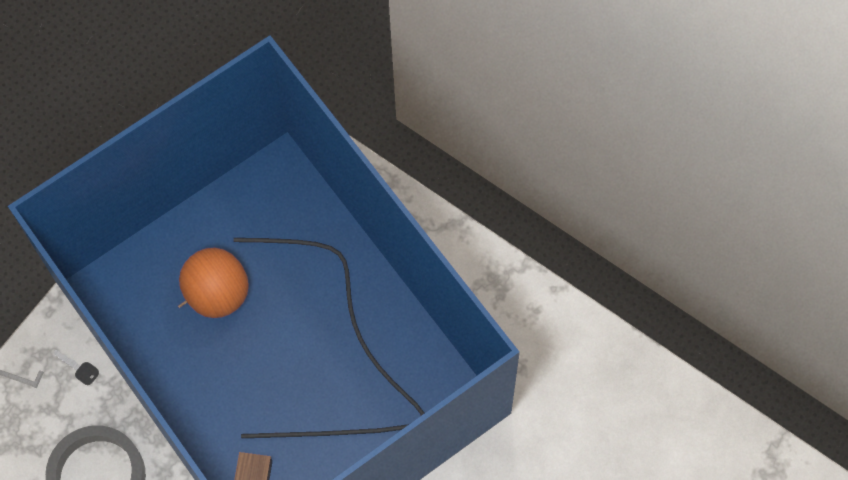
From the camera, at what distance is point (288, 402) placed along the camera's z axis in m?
1.820

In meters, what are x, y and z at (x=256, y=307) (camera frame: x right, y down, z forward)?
(-0.176, 0.071, 1.857)

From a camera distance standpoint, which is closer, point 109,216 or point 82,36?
point 109,216

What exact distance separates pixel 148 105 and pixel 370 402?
0.990 meters

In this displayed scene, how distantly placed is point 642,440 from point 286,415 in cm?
36.5

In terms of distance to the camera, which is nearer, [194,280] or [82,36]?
[194,280]

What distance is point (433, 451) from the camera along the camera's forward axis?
5.652 ft

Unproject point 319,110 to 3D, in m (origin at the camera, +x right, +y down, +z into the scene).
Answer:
(-0.101, -0.125, 1.711)

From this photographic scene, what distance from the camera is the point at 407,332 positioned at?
1.845 metres

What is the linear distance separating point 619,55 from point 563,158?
37.0 cm

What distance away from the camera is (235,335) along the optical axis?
1846mm

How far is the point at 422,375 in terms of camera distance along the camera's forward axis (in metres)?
1.829

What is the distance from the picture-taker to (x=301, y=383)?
1.827 m

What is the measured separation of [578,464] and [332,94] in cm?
102.2

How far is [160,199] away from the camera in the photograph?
6.097 ft

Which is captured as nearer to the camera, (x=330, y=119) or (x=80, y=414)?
(x=330, y=119)

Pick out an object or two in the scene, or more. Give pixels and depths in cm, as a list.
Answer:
- key (81, 369): 183.5 cm

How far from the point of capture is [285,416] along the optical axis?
181.5 centimetres
